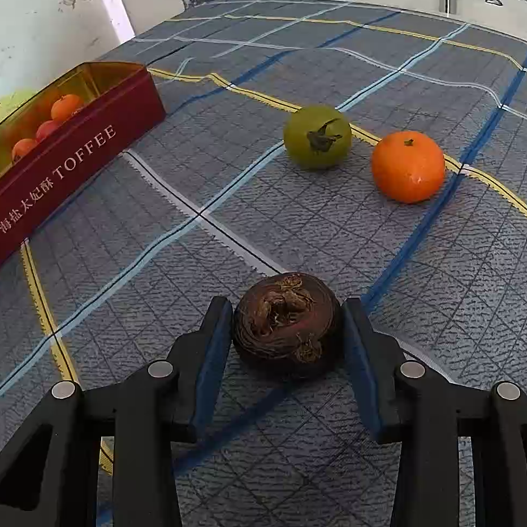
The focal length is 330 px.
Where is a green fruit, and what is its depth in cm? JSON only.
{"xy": [317, 134], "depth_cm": 16.9}
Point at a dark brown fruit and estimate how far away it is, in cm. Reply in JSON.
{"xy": [287, 327], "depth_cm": 10.6}
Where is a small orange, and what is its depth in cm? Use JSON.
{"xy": [407, 163], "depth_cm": 14.5}
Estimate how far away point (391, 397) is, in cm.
7.1
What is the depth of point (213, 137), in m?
0.231
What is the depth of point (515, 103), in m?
0.214
